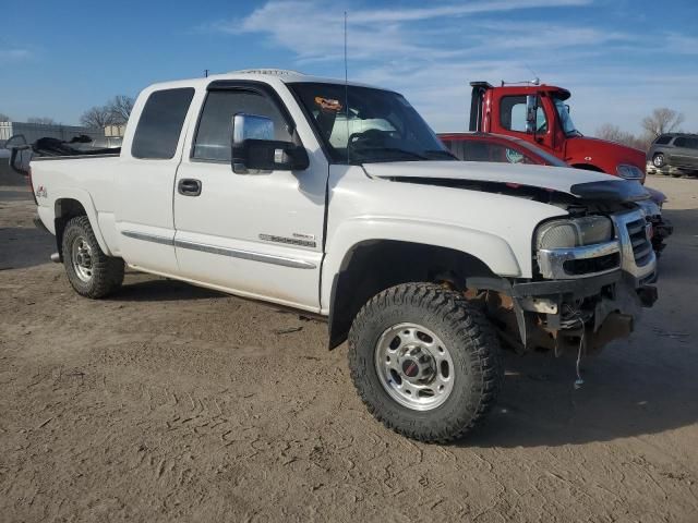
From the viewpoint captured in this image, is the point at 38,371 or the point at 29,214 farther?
the point at 29,214

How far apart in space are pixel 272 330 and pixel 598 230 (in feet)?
9.56

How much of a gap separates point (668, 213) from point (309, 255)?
43.1 feet

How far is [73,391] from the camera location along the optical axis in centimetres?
399

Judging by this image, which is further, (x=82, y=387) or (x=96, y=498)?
(x=82, y=387)

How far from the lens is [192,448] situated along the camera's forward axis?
330cm

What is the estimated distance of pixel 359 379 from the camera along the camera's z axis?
3.59 metres

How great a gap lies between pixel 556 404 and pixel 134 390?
268cm

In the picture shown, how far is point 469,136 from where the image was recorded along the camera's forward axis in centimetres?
896

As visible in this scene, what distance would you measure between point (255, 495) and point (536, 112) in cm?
880

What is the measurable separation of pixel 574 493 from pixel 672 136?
28451mm

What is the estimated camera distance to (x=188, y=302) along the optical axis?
6.09 m

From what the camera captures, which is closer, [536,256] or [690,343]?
[536,256]

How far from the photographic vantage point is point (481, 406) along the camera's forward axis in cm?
318

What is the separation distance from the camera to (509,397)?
405 cm

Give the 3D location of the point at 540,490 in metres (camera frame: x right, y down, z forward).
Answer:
(0.91, 1.09, 2.96)

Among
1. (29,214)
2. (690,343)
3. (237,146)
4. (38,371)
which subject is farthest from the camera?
(29,214)

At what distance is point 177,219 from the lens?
464 centimetres

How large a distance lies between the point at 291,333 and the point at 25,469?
96.2 inches

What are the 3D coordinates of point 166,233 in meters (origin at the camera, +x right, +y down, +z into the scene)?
(-1.38, -0.21, 4.75)

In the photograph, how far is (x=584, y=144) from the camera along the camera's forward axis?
10.1m

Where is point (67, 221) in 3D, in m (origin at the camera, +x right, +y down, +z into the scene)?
(-2.76, -0.39, 6.12)

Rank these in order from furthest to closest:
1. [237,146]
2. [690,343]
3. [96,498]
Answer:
[690,343]
[237,146]
[96,498]
